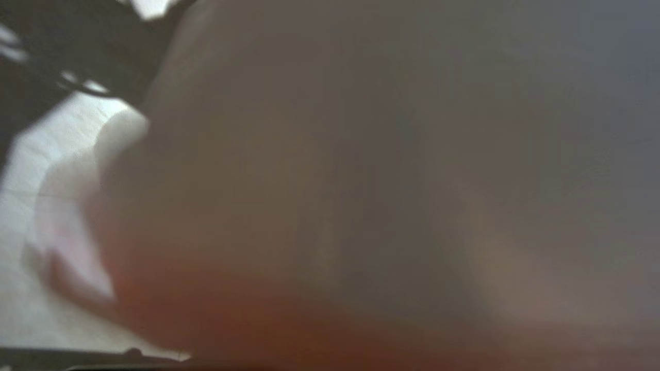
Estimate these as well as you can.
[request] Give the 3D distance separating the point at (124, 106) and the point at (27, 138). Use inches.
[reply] ~4in
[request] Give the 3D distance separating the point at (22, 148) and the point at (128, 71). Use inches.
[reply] ~5in
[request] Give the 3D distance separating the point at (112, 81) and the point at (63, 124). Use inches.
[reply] ~3in
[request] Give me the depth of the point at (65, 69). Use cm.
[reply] About 31cm.
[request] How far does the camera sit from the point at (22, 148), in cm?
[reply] I'd say 34cm.
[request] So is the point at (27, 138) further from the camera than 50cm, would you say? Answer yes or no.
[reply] no
